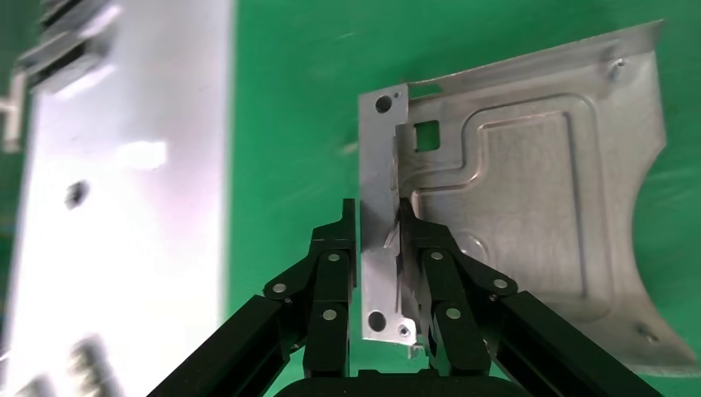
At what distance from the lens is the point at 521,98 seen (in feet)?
0.515

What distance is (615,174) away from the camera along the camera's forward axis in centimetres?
14.0

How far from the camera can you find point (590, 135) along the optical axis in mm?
144

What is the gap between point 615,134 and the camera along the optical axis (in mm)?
141

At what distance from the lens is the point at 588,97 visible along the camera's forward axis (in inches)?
5.76
